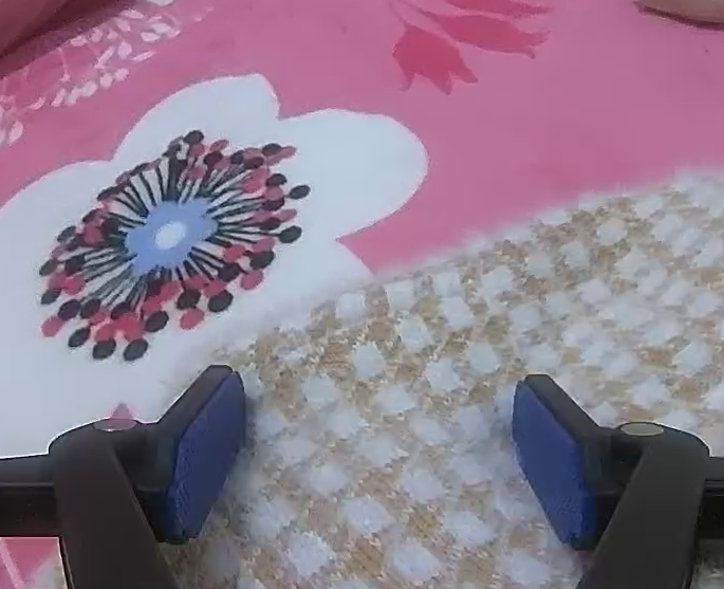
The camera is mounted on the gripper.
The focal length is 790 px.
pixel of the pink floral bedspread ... (x=588, y=109)
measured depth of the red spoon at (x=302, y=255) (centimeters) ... not visible
